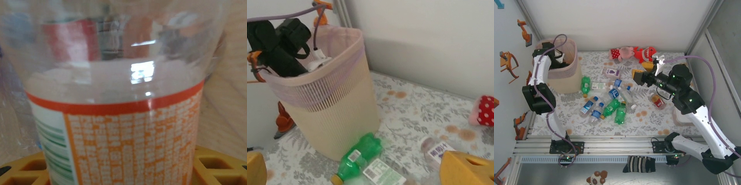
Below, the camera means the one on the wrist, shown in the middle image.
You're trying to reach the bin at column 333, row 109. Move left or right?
left
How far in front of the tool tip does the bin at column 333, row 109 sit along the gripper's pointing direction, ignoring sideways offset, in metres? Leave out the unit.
0.381
